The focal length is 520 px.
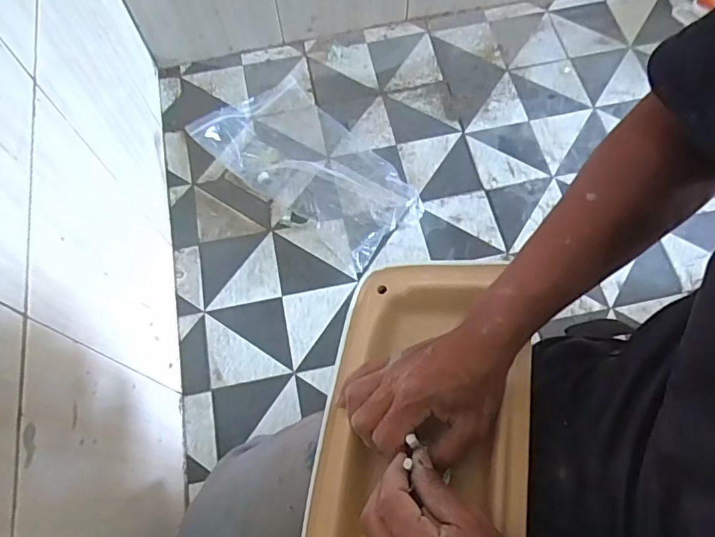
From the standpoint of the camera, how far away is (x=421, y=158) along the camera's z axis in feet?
3.119

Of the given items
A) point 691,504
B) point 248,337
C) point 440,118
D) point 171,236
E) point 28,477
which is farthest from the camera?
point 440,118

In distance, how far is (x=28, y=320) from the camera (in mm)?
431

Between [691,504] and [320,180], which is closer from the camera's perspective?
[691,504]

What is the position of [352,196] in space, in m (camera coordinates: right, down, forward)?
(-0.008, -0.124, 0.891)

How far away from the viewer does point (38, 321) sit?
442 millimetres

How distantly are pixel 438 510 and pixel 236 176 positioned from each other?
0.722 metres

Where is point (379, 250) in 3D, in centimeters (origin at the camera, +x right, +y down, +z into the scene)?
(3.6, -3.0, 85.5)

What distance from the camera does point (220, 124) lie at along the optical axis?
0.940 meters

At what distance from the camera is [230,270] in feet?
2.861

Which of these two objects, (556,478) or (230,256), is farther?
(230,256)

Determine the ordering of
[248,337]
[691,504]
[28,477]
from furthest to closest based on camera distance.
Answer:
1. [248,337]
2. [28,477]
3. [691,504]

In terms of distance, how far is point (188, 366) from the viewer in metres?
0.804

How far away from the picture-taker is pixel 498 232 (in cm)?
88.3

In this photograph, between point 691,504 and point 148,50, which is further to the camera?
point 148,50

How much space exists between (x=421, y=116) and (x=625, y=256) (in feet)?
2.175

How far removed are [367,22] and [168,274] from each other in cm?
65.7

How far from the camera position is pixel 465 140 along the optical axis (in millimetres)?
961

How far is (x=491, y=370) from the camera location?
400 mm

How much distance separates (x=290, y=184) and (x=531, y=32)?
0.618m

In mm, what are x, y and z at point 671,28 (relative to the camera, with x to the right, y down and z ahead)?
(662, -505, 1100)

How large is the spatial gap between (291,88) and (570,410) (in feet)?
2.670

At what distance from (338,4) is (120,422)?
0.862 m
